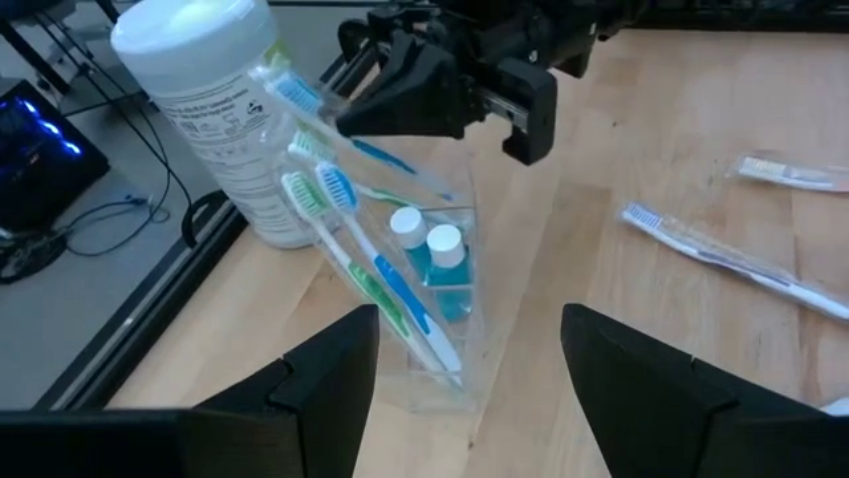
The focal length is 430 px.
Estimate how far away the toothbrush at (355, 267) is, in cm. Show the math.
Real span ~ 14.9 cm
Endpoints: (288, 174), (431, 371)
Span in the image = sqrt((431 - 288)**2 + (371 - 174)**2) = 243 px
Depth = focal length * real span / span in the image = 430 * 14.9 / 243 = 26.4 cm
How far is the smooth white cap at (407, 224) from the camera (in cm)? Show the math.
Real span ~ 2.7 cm
Endpoints: (400, 209), (418, 246)
Span in the image = sqrt((418 - 400)**2 + (246 - 209)**2) = 41 px
Depth = focal length * real span / span in the image = 430 * 2.7 / 41 = 28.3 cm
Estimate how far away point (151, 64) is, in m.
0.27
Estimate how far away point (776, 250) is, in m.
0.33
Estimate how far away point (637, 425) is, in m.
0.07
